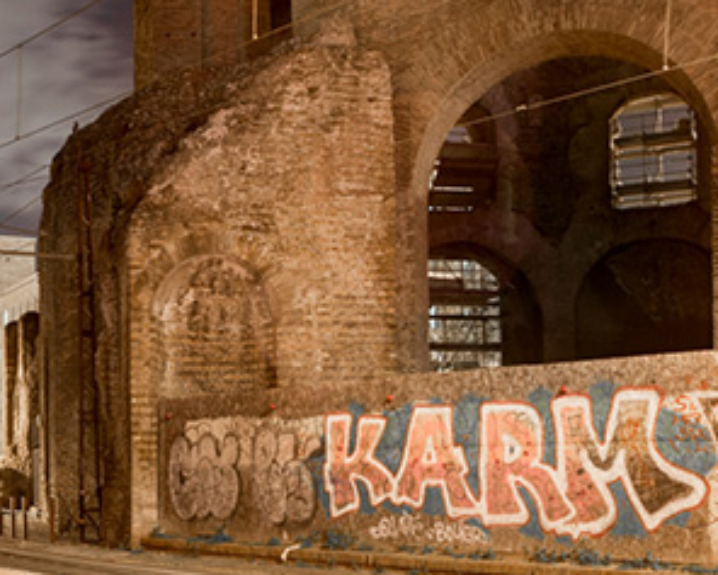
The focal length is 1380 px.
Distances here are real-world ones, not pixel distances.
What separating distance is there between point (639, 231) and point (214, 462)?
614 inches

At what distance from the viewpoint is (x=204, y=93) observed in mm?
21369

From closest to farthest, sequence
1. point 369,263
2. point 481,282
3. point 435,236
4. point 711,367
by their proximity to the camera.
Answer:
point 711,367 < point 369,263 < point 435,236 < point 481,282

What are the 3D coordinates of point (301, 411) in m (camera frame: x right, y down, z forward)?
(-0.73, 1.56, 17.68)

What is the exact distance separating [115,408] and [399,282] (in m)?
4.86

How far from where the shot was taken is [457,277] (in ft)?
126

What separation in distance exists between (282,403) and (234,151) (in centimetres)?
392

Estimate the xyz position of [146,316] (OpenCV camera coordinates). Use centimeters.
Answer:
(-306, 42, 1982)

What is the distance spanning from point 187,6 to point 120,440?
9.99 metres

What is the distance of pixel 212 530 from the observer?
19035 mm

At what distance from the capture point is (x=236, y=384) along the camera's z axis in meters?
20.4

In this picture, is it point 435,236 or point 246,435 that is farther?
point 435,236

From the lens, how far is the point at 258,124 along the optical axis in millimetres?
19667

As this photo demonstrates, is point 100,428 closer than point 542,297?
Yes

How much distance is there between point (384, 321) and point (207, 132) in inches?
149

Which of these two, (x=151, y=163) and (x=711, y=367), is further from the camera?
(x=151, y=163)

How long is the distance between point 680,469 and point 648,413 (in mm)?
598

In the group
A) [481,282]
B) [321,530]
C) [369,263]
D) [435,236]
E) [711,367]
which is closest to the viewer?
[711,367]

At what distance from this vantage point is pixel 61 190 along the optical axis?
26.4 meters

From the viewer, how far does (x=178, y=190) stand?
19672 mm

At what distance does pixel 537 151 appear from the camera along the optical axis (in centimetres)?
3281

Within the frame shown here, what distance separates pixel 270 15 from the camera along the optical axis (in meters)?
27.7

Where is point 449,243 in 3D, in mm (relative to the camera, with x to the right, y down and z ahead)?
(2096, -1031, 32455)
